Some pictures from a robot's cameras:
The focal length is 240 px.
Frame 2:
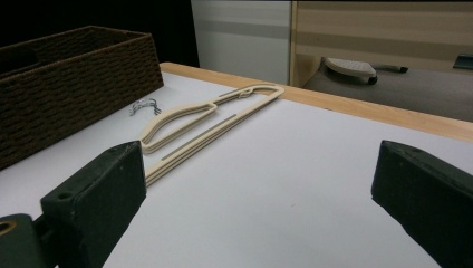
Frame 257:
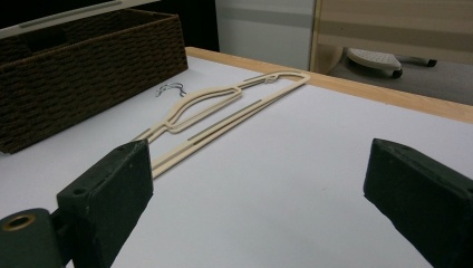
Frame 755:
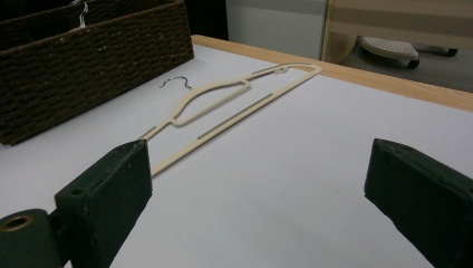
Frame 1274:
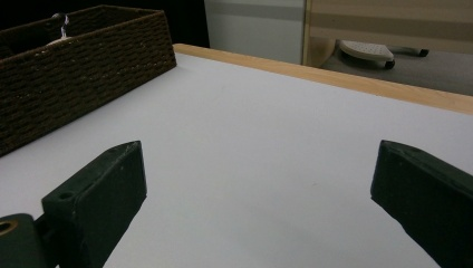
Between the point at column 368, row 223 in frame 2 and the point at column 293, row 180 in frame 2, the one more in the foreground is the point at column 368, row 223 in frame 2.
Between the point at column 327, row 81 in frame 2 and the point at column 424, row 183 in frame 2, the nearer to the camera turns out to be the point at column 424, row 183 in frame 2.
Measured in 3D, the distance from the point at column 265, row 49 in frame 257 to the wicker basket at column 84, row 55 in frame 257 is 1.392 metres.
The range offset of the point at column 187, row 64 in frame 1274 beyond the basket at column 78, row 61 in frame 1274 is 0.171 metres.
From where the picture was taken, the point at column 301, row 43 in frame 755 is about 1.511 metres away.
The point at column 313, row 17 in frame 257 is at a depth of 1.384 metres.
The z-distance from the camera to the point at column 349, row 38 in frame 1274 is 1.346 metres.
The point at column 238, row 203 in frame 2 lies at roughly 0.289 metres from the camera.
